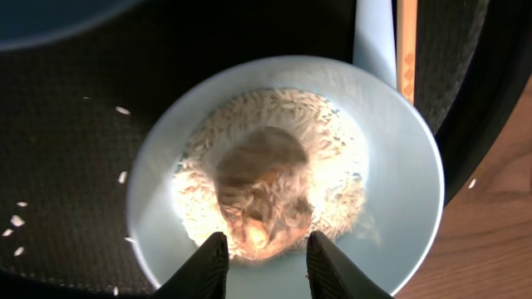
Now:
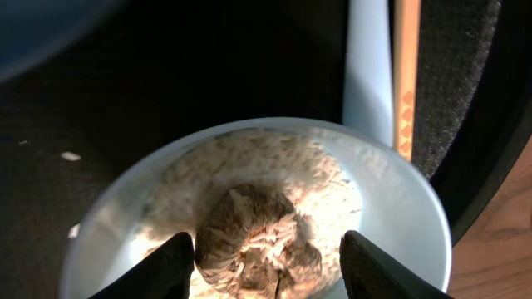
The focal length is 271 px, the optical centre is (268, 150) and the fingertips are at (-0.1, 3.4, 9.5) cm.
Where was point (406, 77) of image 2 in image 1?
[407, 41]
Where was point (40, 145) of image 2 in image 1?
[98, 101]
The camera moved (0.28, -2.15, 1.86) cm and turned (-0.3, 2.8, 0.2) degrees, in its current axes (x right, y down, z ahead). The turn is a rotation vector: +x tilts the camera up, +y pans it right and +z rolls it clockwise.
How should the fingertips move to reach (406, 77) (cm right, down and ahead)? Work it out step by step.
Match in image 1: (407, 41)
Lens distortion: small
With the camera's turn undone = (407, 41) rotated by (0.3, -2.8, -0.2) degrees = (391, 41)
Parallax in y = 41 - 77 = -36 px
Pixels from centre = 41 - 150 = -109 px
Depth = (focal length * move down - pixels from centre * move ahead) / parallax = (271 * (-2.15) - (-109) * 1.86) / (-36) = (-582.65 - (-202.74)) / (-36) = -379.91 / (-36) = 10.6 cm
Right of the camera = (x - centre x) * depth / focal length = (406 - 268) * 10.6 / 271 = 5.4 cm
Down from the camera = (y - centre y) * depth / focal length = (77 - 150) * 10.6 / 271 = -2.9 cm
Offset = (right, down, depth) - fingertips = (5.4, -2.9, 10.6) - (-0.1, 3.4, 9.5) = (5.5, -6.3, 1.1) cm
Between the fingers? no
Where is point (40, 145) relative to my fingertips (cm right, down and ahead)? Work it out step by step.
Match in image 1: (98, 101)
Lens distortion: small
With the camera's turn undone = (98, 101) rotated by (0.3, -2.8, -0.2) degrees = (79, 99)
Parallax in y = 99 - 145 = -46 px
Pixels from centre = 99 - 150 = -51 px
Depth = (focal length * move down - pixels from centre * move ahead) / parallax = (271 * (-2.15) - (-51) * 1.86) / (-46) = (-582.65 - (-94.86)) / (-46) = -487.79 / (-46) = 10.6 cm
Right of the camera ≈ -9.1 cm
Down from the camera ≈ -0.2 cm
Offset = (right, down, depth) - fingertips = (-9.1, -0.2, 10.6) - (-0.1, 3.4, 9.5) = (-9.0, -3.6, 1.1) cm
Between the fingers? no
